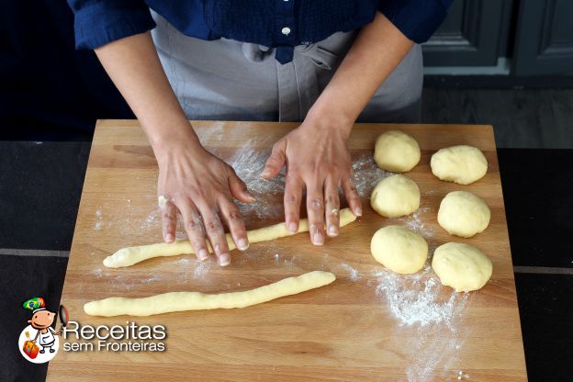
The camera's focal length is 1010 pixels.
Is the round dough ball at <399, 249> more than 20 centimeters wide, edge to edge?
Nope
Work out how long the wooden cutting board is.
Approx. 53 centimeters
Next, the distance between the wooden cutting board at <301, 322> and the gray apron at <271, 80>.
Approx. 37 centimeters
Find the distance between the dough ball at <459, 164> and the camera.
Approx. 130 centimeters
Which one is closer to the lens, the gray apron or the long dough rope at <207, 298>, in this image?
The long dough rope
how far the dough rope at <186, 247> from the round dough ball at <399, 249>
Approx. 26 centimeters
